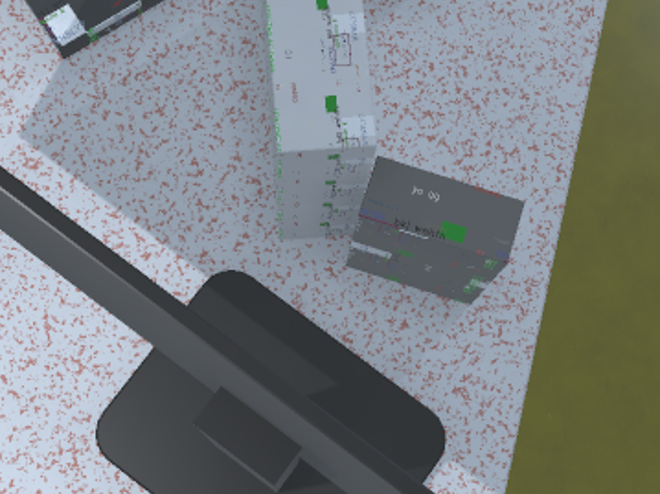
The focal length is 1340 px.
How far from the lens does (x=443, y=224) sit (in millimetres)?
856

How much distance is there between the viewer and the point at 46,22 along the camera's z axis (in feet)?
3.389

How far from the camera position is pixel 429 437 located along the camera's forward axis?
99.8 centimetres

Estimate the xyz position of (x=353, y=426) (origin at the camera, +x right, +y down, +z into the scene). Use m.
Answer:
(0.018, 0.133, 0.997)

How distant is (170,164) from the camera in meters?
1.041

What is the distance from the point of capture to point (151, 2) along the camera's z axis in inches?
41.54

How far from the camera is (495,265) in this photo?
867mm

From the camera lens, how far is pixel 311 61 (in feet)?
2.581

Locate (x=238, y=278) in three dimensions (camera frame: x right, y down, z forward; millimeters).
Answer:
(-69, 23, 1016)

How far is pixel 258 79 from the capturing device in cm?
105.7
